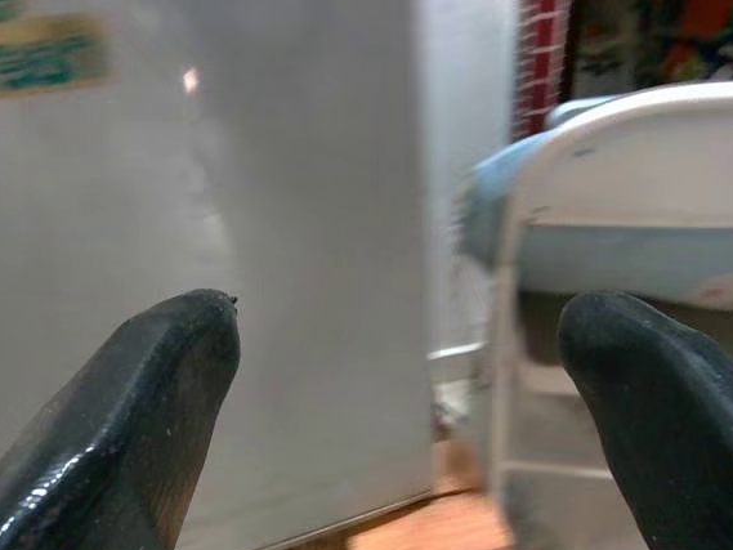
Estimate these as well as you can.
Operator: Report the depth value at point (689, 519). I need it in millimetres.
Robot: 68 millimetres.
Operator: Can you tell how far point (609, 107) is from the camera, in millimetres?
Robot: Roughly 476 millimetres.
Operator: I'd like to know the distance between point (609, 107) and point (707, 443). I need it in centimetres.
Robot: About 48 centimetres.
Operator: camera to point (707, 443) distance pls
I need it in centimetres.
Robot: About 6 centimetres from the camera.
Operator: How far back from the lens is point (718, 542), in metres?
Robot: It's 0.06 metres away.
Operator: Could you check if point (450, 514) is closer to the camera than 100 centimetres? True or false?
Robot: true
